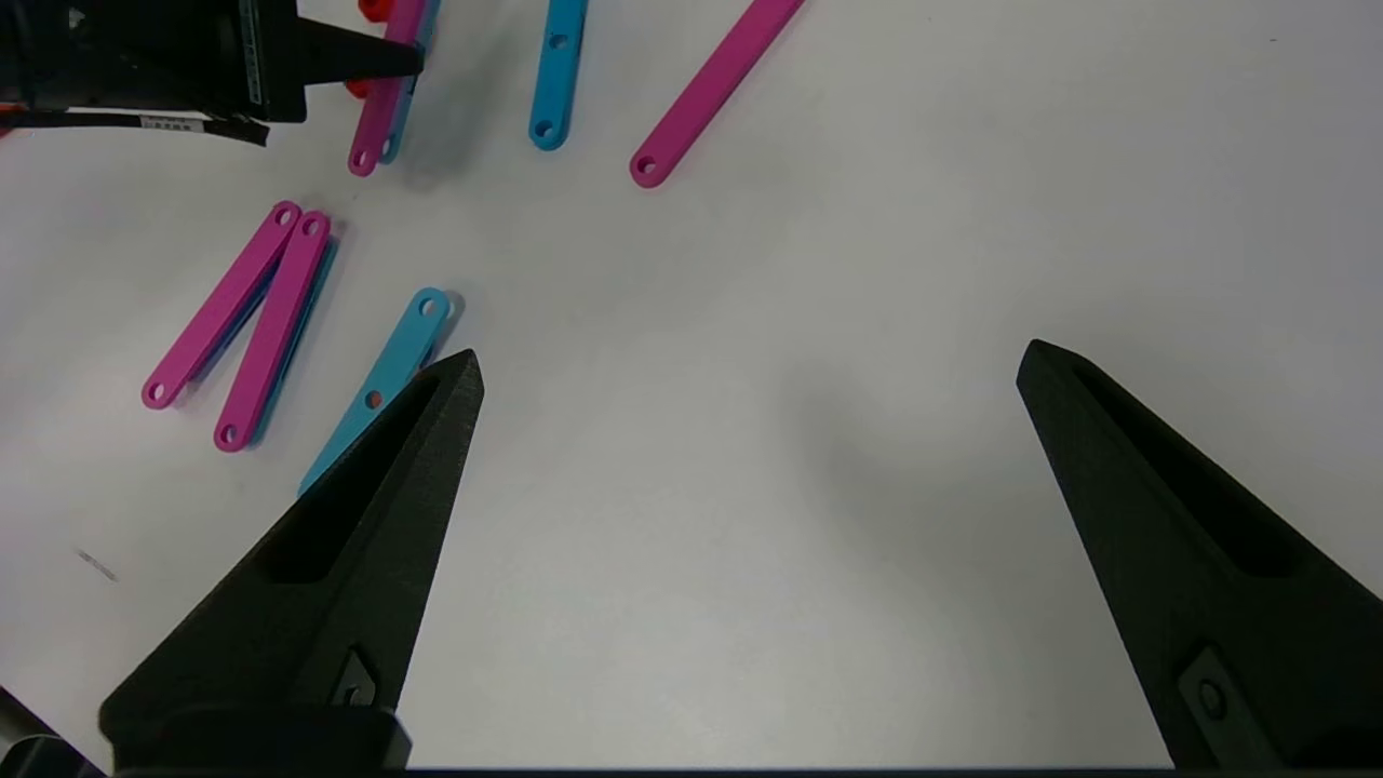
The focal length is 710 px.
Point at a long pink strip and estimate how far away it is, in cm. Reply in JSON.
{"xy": [295, 277], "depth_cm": 35.5}
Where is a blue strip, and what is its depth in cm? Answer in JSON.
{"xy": [554, 95], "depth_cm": 34.8}
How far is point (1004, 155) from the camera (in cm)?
29.6
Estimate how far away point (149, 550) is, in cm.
35.3
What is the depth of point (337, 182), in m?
0.381
